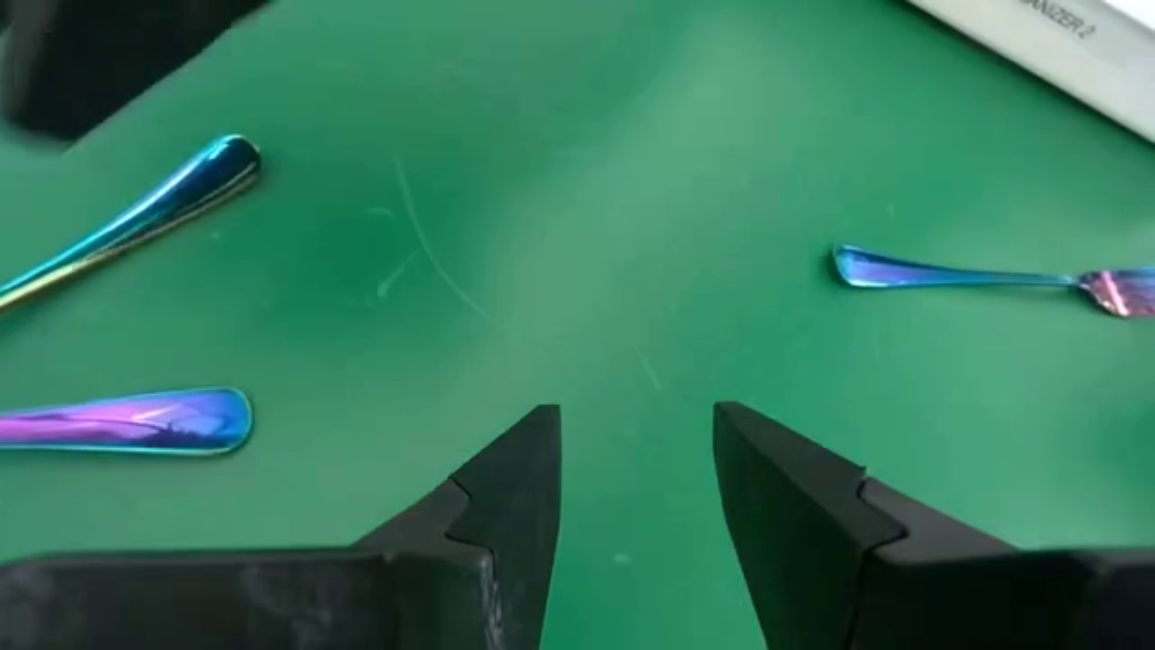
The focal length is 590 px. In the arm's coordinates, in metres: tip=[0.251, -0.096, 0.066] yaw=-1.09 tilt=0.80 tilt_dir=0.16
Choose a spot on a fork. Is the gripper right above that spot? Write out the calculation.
Fork: pixel (993, 282)
Spot straight below the gripper: (540, 490)
Offset right in the image ≈ 0.206 m
Offset up in the image ≈ 0.098 m
Image right, in the arm's axes = (cos(yaw), sin(yaw)) = (cos(-1.09), sin(-1.09)) = (0.462, -0.887)
Image up, in the arm's axes = (-sin(yaw), cos(yaw)) = (0.887, 0.462)
Move = offset right × image right + offset up × image up = 0.206 × (0.462, -0.887) + 0.098 × (0.887, 0.462) = (0.182, -0.137) m
Goal = tip + move = (0.251, -0.096) + (0.182, -0.137) = (0.433, -0.233) m
Length of the move = √(0.182² + (-0.137)²) = 0.228 m
Lined up (within 0.02 m)? 0.228 ≥ 0.02, so no
